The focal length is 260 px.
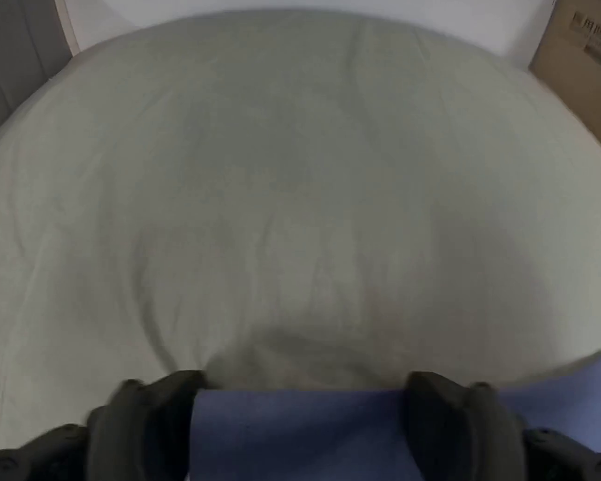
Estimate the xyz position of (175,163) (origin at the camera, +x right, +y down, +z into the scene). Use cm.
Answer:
(-8.4, -5.3, 16.2)

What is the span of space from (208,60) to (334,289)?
324 millimetres

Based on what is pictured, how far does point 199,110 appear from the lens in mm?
199

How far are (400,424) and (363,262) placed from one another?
0.252 feet

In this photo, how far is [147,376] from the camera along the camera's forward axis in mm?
92

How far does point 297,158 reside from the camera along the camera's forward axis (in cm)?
16.5

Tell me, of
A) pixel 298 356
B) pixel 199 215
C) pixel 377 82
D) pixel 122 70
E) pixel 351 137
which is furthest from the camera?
pixel 122 70

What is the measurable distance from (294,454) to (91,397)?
0.315ft

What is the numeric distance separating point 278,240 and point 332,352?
0.059m

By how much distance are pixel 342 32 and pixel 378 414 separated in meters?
0.514

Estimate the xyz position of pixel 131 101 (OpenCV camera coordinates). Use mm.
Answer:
(-179, -151, 221)

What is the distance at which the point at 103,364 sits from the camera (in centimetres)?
9.2

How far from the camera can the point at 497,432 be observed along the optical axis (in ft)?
0.147

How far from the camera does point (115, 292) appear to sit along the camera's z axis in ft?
0.366

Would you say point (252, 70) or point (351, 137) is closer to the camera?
point (351, 137)

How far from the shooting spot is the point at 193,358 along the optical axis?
98mm

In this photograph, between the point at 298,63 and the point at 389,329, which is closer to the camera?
the point at 389,329

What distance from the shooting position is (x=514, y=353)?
98mm

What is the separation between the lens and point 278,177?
0.155m

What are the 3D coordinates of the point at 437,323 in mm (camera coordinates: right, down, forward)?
(64, 38, 109)

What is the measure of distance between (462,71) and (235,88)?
0.354m

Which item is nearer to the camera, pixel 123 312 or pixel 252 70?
pixel 123 312

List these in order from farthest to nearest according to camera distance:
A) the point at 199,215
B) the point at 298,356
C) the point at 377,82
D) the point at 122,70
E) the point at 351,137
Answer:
the point at 122,70 → the point at 377,82 → the point at 351,137 → the point at 199,215 → the point at 298,356
